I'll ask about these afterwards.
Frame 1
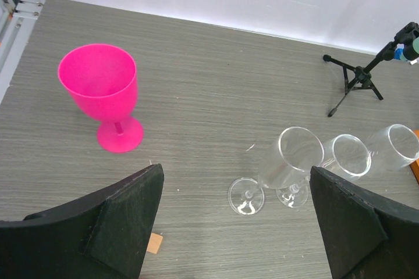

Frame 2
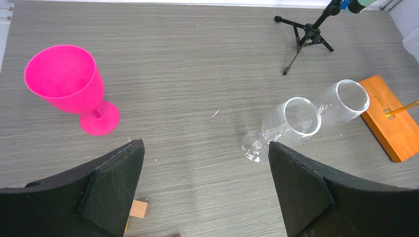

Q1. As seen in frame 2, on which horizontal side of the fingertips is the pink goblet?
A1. left

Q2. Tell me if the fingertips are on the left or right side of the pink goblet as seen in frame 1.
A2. right

